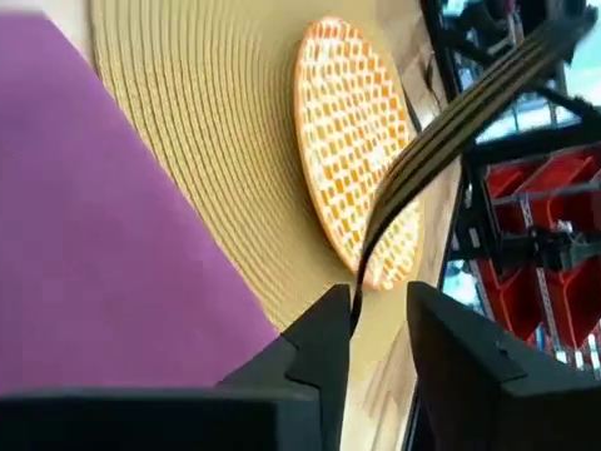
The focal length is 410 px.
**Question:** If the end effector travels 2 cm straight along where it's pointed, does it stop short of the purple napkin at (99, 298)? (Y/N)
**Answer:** Y.

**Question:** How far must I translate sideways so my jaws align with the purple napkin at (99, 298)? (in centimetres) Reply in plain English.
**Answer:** 10.0 cm to the left or so.

